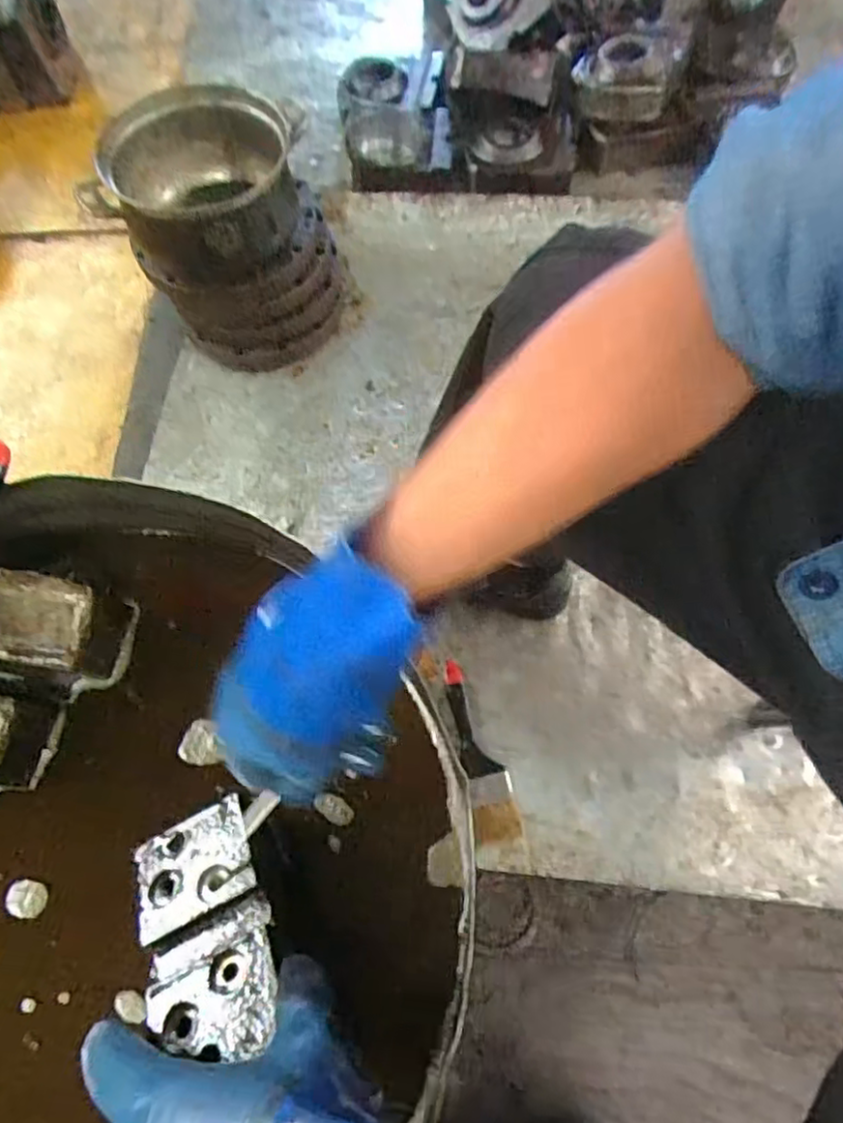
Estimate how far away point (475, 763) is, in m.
0.753
